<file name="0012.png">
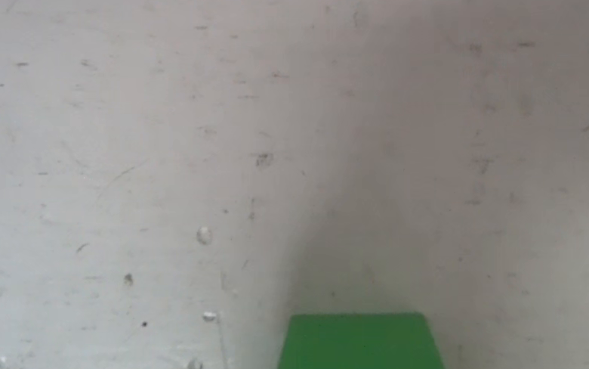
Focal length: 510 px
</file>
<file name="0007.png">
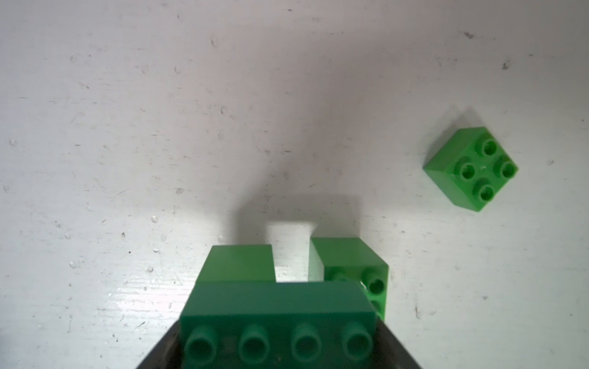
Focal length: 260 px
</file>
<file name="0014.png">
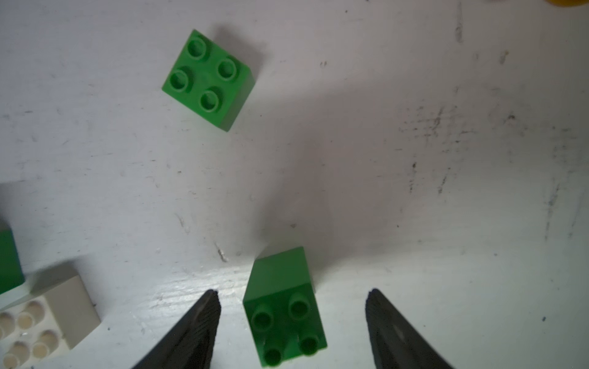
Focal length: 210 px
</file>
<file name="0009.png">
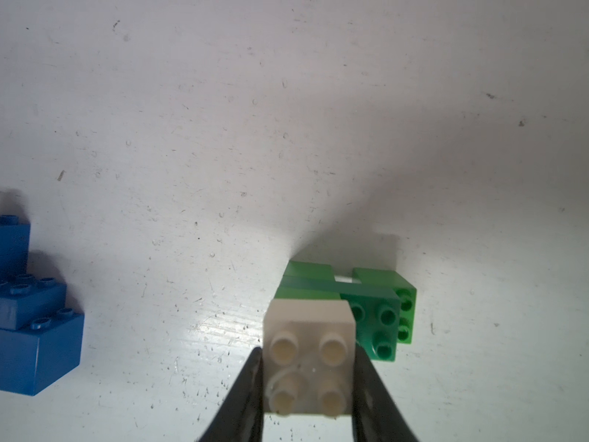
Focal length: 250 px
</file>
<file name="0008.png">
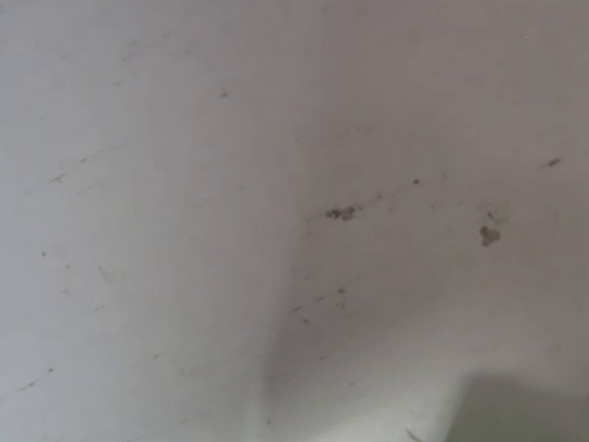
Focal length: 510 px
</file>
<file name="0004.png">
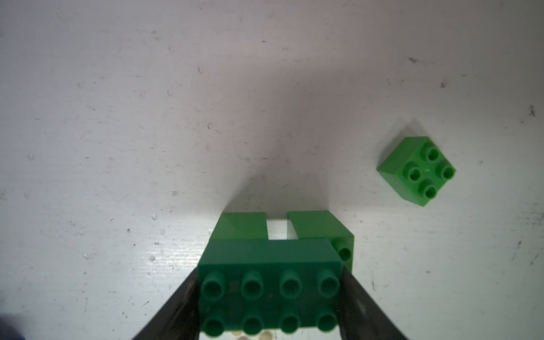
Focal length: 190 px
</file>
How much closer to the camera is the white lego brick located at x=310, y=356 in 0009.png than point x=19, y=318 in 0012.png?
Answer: 45 millimetres
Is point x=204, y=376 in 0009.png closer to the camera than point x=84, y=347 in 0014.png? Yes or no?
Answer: No
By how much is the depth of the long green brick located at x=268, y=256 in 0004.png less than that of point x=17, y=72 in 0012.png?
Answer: 37 millimetres
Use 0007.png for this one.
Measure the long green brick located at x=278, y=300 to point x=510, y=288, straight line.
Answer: About 180 millimetres
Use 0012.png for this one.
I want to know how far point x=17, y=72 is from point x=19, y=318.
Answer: About 53 millimetres
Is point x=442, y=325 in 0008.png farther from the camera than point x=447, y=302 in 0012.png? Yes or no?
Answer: No
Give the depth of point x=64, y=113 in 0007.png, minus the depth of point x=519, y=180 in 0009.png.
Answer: -38 millimetres
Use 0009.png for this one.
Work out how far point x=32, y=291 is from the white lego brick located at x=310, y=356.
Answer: About 207 millimetres
